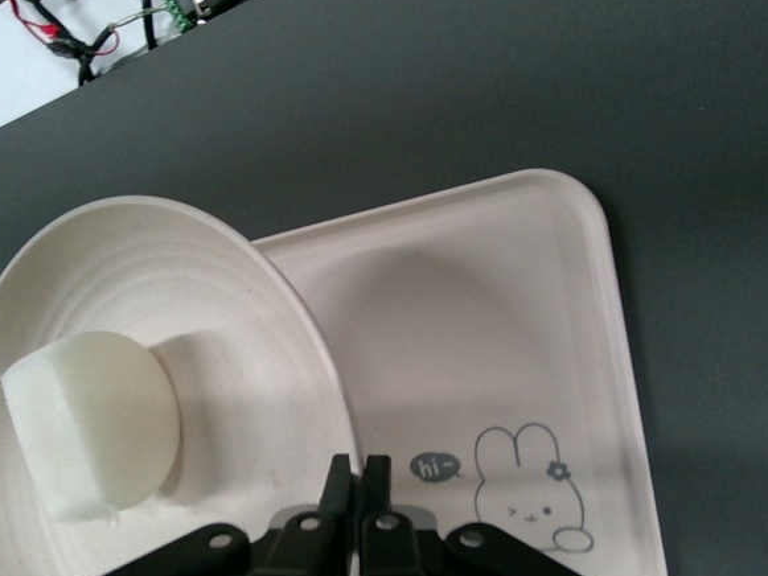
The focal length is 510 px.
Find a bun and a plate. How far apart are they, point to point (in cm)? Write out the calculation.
Bun: pixel (91, 423), depth ≈ 17.1 cm
Plate: pixel (222, 324), depth ≈ 20.4 cm
Offset in the image plane ≈ 4.8 cm
Depth offset = 20.4 - 17.1 = 3.3 cm
Total distance = √(offset in the image plane² + depth offset²) = √(4.8² + 3.3²) = 5.8 cm
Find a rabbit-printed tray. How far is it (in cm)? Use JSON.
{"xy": [513, 337], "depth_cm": 25.4}
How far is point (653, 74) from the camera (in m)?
0.23
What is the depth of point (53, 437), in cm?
16.8
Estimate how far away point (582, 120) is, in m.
0.24
